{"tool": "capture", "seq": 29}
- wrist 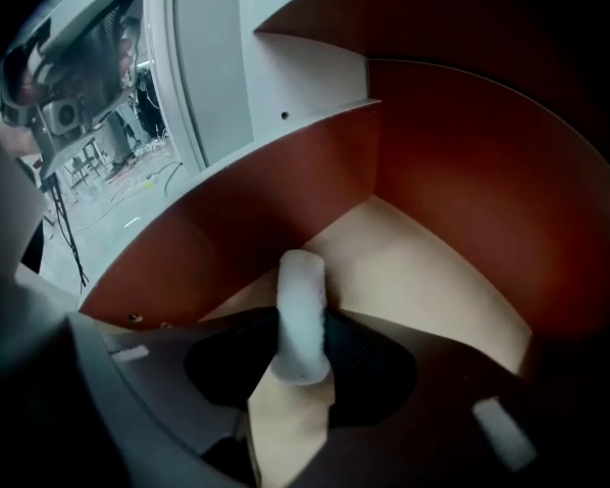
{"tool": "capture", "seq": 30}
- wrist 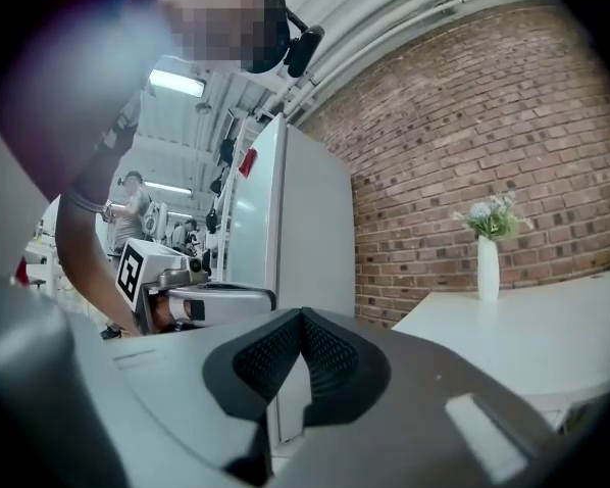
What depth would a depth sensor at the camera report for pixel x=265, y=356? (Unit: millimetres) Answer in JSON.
{"answer_mm": 73}
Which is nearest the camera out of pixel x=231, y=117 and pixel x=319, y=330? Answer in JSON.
{"answer": "pixel x=319, y=330"}
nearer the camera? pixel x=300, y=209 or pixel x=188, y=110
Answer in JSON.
{"answer": "pixel x=300, y=209"}
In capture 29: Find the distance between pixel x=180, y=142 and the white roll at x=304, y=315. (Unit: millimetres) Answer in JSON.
{"answer_mm": 455}
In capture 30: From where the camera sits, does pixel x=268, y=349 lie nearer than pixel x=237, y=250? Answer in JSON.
{"answer": true}
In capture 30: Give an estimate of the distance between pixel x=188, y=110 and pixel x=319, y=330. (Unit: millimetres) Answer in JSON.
{"answer_mm": 3140}
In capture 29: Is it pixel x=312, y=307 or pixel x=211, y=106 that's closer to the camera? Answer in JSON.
{"answer": "pixel x=312, y=307"}
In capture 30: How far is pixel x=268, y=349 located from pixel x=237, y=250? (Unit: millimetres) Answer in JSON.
{"answer_mm": 697}
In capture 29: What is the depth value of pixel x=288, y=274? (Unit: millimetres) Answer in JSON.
{"answer_mm": 102}
